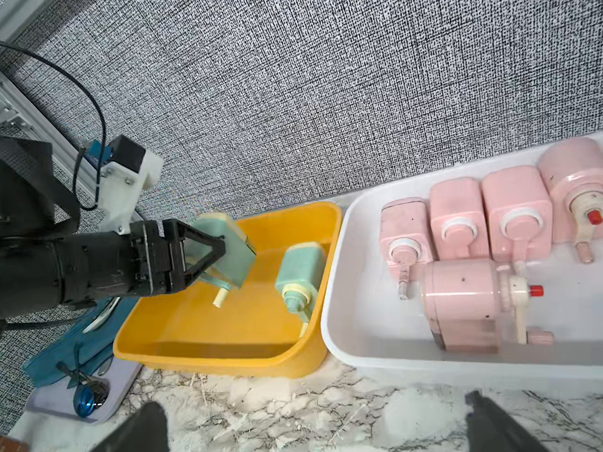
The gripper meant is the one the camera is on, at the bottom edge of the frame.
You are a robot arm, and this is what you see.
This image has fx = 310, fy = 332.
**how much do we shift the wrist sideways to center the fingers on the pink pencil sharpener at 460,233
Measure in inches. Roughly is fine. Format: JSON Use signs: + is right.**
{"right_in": 6}

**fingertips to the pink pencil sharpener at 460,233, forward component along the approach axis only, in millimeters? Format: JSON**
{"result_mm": 240}

